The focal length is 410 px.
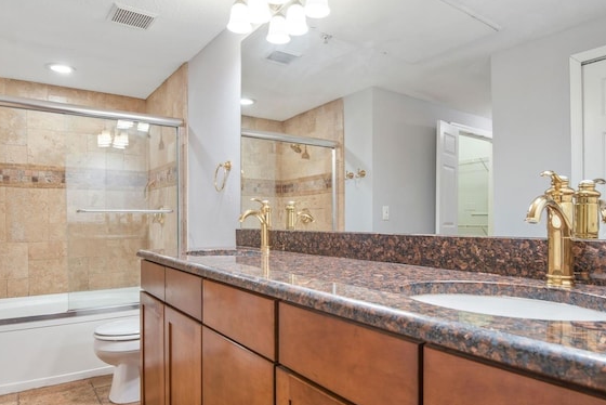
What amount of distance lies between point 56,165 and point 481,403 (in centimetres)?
402

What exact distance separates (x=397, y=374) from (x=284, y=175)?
1.69 m

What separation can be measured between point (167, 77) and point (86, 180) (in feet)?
3.62

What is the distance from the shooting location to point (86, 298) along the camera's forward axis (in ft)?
10.1

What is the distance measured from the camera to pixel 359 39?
171 cm

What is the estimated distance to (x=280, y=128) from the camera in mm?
2182

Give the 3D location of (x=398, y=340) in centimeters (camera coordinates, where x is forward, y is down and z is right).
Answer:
(62, 21, 15)

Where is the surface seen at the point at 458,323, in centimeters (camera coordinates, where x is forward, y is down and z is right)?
(54, 16, 21)

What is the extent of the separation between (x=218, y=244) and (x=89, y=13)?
159cm

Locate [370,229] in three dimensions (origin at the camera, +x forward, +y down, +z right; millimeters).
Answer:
(1583, 104, 263)

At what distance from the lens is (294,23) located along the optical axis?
6.83 feet

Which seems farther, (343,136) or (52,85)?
(52,85)

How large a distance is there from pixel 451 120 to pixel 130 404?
2224mm

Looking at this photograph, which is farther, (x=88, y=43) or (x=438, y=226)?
(x=88, y=43)

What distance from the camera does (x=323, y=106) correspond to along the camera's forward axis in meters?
1.90

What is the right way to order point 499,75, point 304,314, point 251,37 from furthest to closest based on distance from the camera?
point 251,37 > point 499,75 > point 304,314

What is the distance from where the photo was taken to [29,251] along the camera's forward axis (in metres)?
3.47

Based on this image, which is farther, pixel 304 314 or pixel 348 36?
pixel 348 36

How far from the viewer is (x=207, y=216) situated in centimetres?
278

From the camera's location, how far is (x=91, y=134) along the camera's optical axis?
11.1ft

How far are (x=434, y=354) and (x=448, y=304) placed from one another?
41 centimetres

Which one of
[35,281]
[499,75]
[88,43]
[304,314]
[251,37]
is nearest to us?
[304,314]

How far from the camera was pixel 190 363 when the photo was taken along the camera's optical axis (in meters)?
1.36
